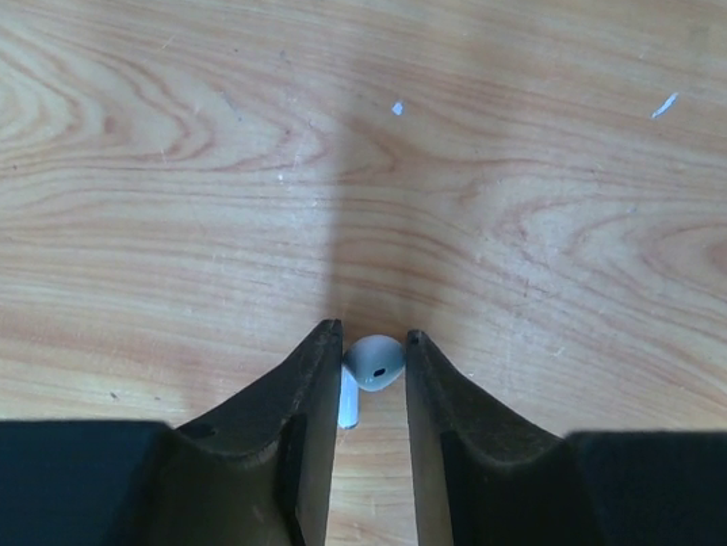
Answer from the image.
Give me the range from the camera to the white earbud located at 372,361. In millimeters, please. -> Maybe 148 mm.
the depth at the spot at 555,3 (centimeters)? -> It's about 11.9 cm away.
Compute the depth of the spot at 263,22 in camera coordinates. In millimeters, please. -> Maybe 126 mm.
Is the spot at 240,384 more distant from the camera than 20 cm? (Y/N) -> N
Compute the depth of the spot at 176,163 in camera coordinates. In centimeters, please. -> Roughly 14.0 cm.
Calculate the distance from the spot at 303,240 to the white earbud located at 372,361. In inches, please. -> Best guess: 1.5 in.
